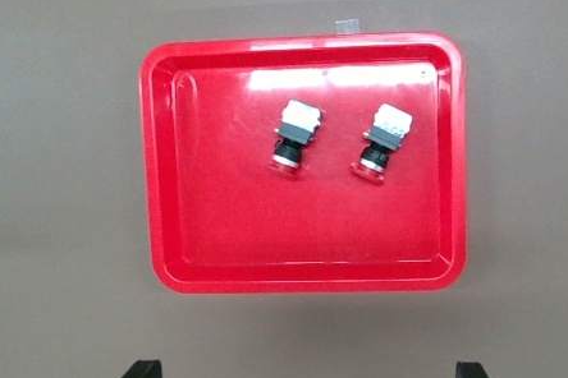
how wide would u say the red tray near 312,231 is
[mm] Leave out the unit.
331

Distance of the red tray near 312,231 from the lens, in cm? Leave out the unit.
54.1

